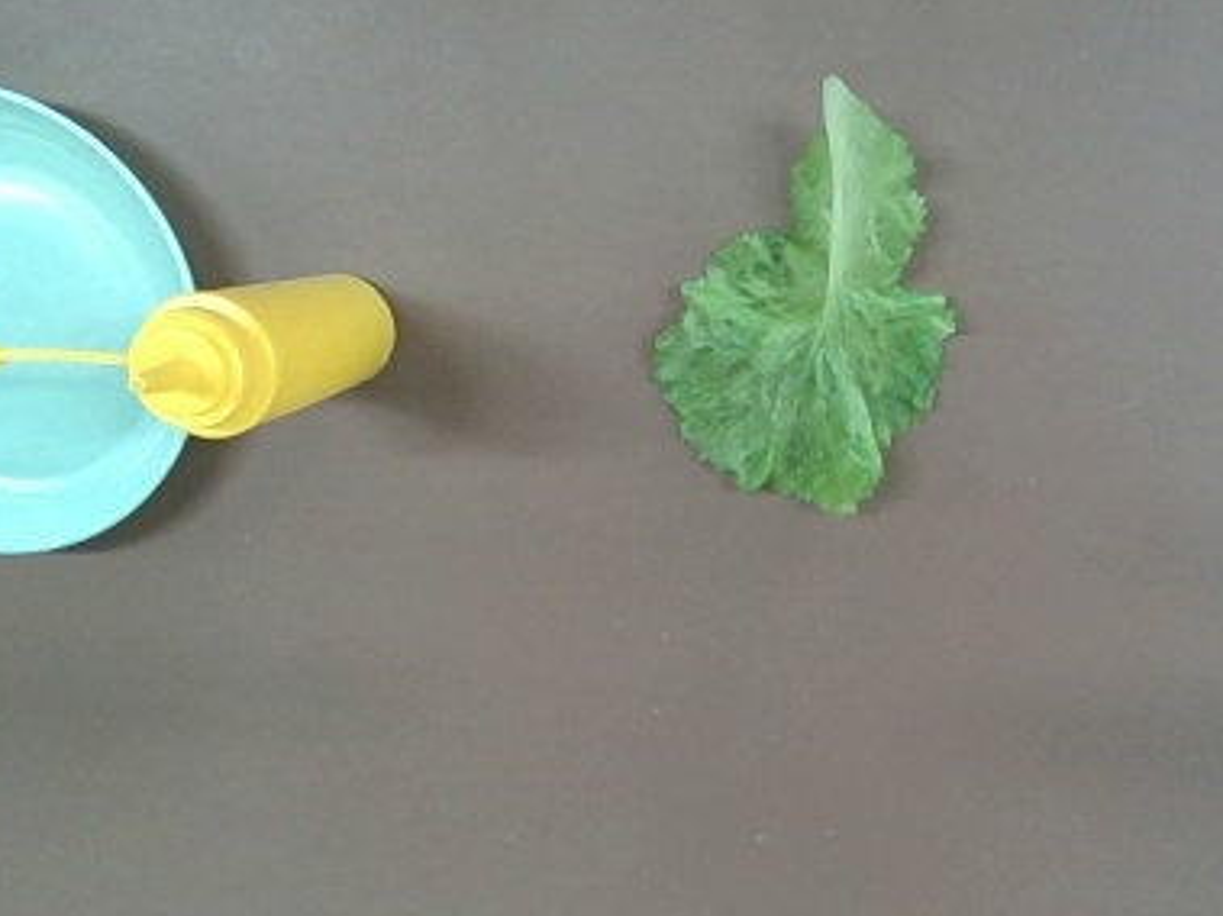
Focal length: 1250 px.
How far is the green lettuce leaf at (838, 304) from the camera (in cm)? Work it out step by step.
Physical size ≈ 14.1 cm
Endpoints: (723, 469), (917, 191)
Size in the image = √((917 − 723)² + (469 − 191)²) = 339 px
Distance from the camera = focal length × physical size ÷ size in the image = 1250 × 14.1 ÷ 339 = 52.0 cm
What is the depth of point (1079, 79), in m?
0.50
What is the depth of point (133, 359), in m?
0.40
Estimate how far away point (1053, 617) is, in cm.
56.3
